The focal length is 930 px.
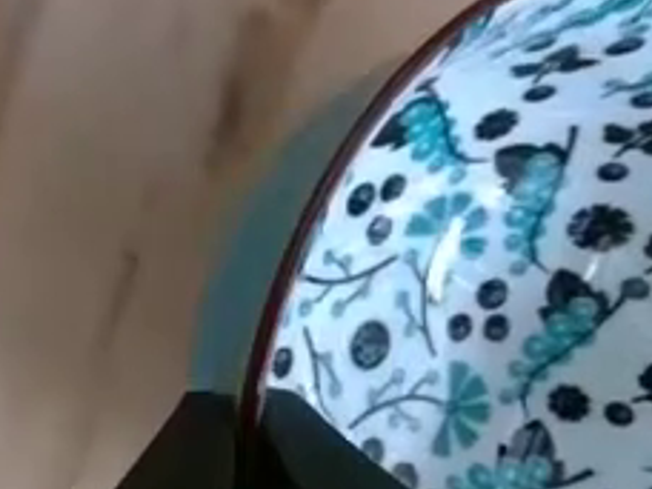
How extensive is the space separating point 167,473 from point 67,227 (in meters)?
0.098

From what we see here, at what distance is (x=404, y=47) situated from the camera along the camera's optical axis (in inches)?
7.41

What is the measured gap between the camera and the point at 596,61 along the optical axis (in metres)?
0.148

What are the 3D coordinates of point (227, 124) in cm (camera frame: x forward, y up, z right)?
(17.7, 2.3, -1.9)

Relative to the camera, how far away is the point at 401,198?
0.154 metres

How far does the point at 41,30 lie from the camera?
164 millimetres

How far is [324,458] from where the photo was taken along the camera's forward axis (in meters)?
0.086

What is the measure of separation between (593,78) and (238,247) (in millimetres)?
68

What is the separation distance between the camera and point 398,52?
0.188 metres

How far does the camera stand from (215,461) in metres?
0.083

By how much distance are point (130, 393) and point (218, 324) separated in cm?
2.2

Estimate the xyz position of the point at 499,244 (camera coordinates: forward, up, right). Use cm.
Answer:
(16.7, 0.0, 2.9)

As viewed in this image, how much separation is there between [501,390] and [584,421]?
0.015 metres

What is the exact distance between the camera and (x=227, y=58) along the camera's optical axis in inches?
6.93

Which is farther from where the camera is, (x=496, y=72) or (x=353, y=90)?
(x=353, y=90)

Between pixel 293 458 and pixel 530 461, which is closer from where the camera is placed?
pixel 293 458

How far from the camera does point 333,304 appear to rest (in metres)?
0.149

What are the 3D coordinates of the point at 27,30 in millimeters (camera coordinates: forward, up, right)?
(163, 39, -55)

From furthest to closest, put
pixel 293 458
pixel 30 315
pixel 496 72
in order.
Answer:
pixel 30 315 > pixel 496 72 > pixel 293 458

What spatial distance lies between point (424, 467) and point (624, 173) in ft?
0.195

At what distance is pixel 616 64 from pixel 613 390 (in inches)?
2.22

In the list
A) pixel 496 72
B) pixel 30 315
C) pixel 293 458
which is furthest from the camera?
pixel 30 315

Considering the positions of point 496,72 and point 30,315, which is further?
point 30,315
